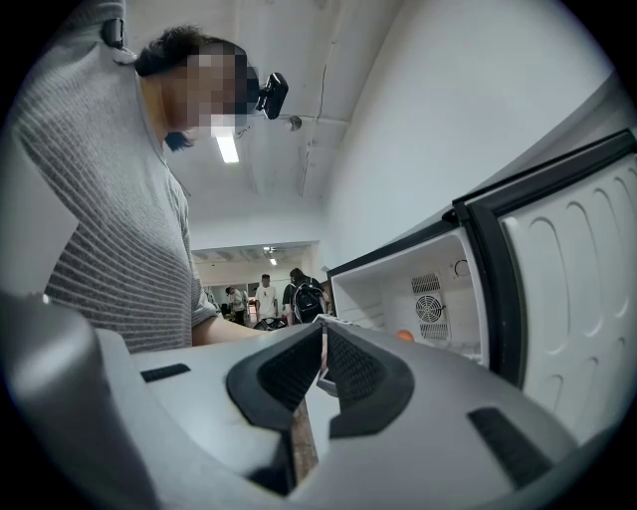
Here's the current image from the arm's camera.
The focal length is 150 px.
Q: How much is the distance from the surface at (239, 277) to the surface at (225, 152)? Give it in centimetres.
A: Roughly 382 cm.
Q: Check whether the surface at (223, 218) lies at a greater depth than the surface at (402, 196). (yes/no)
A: Yes.
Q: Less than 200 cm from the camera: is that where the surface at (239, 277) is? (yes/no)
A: No.
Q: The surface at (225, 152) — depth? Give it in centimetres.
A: Roughly 146 cm.
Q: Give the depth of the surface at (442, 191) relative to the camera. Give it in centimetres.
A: Roughly 73 cm.
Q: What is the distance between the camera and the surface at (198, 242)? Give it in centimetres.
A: Roughly 244 cm.
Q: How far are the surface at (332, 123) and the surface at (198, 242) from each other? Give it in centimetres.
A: Roughly 304 cm.
